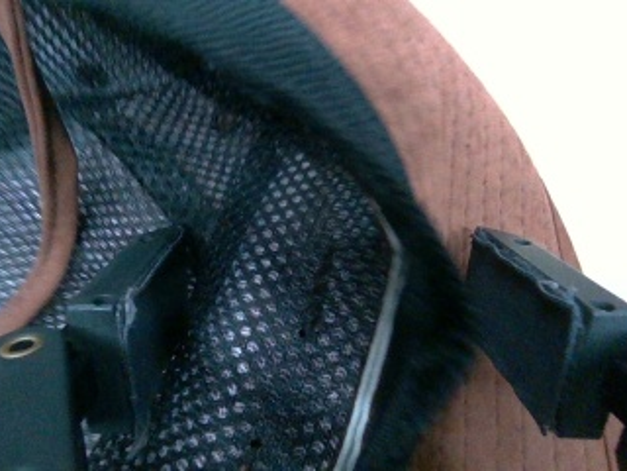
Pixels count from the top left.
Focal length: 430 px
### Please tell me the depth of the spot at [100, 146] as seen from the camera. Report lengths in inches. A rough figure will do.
5 inches.

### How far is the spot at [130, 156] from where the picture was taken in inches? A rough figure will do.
5 inches.

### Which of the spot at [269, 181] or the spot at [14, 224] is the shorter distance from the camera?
The spot at [269, 181].

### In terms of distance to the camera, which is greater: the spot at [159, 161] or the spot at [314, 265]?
The spot at [159, 161].

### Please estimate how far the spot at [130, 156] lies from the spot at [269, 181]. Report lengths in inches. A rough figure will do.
2 inches.

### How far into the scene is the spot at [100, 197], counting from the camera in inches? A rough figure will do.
5 inches.

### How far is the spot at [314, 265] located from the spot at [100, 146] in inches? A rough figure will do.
3 inches.

